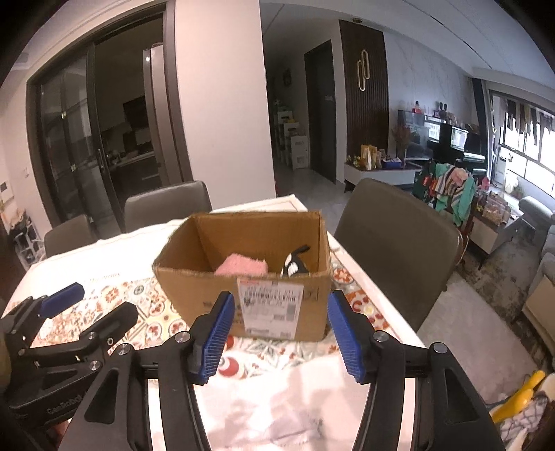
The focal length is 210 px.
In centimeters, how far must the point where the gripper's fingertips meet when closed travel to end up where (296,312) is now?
13.6

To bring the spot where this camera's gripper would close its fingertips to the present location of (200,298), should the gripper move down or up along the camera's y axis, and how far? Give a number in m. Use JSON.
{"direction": "down", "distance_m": 0.043}

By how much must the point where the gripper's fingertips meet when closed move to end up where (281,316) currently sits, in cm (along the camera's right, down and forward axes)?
(0.0, 6.3, 13.3)

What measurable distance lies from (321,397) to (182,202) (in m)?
0.715

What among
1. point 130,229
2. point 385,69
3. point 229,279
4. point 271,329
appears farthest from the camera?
point 385,69

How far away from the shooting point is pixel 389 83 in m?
1.952

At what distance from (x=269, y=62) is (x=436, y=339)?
4.915 m

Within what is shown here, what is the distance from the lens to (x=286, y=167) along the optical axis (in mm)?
3670

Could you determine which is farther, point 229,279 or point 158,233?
point 158,233

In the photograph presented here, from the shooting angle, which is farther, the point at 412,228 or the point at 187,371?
the point at 412,228

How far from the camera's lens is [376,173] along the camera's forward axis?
85.10 inches

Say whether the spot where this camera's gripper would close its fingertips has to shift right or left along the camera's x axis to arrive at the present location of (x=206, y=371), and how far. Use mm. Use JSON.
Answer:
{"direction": "left", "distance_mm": 30}

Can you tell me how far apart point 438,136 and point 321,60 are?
7.005 feet

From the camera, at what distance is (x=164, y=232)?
0.625m

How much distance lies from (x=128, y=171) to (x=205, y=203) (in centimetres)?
314.2

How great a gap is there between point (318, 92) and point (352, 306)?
3344mm

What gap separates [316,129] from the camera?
3.087 meters

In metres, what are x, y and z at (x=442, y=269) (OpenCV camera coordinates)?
(0.299, 0.056, 0.309)

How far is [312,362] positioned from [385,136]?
2.909 m

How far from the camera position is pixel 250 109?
1.240 m

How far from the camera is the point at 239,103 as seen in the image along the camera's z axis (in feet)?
3.925

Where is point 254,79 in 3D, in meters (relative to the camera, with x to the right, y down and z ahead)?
(-0.172, -1.060, 1.127)

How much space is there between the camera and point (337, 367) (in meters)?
0.261

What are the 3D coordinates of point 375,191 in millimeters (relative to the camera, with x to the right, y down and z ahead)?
(244, -123, 503)

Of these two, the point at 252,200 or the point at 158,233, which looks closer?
the point at 158,233

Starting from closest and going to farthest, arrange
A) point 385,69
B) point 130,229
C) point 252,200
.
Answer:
point 130,229 < point 252,200 < point 385,69

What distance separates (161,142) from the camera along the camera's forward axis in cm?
135.4
